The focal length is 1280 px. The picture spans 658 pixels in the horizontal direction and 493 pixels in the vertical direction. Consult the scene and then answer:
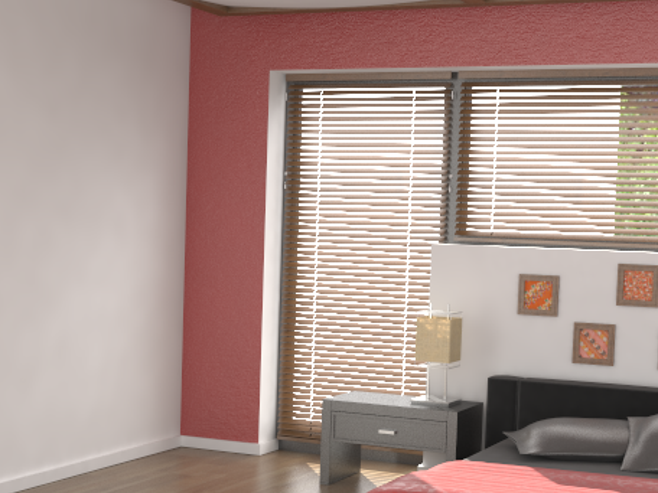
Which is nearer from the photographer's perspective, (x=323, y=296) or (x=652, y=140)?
(x=652, y=140)

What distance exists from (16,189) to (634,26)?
300 centimetres

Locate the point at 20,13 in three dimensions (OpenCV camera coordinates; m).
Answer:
(-1.38, -1.04, 5.84)

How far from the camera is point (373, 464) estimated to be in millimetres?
6818

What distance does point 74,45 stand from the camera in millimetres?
6207

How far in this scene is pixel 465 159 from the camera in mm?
6705

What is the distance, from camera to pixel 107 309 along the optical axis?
6525 mm

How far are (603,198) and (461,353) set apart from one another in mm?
1054

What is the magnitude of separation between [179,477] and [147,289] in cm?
110

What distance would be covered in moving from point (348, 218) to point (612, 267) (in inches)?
60.5

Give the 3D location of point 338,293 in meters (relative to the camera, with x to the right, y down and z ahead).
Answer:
(0.05, 0.26, 7.00)

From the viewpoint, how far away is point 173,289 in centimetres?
710

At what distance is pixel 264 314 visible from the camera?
23.0 feet

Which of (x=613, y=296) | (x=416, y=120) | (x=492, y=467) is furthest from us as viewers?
(x=416, y=120)

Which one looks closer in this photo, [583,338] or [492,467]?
[492,467]

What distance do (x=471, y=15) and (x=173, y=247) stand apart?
205 cm

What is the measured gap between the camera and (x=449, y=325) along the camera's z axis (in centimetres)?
613

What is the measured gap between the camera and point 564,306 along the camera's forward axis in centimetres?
620

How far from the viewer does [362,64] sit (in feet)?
22.1

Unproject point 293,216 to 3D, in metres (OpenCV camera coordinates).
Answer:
(-0.20, -0.16, 7.16)

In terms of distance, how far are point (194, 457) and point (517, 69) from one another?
2664 millimetres

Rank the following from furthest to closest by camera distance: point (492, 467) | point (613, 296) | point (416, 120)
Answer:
point (416, 120), point (613, 296), point (492, 467)

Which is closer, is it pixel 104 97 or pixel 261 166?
pixel 104 97
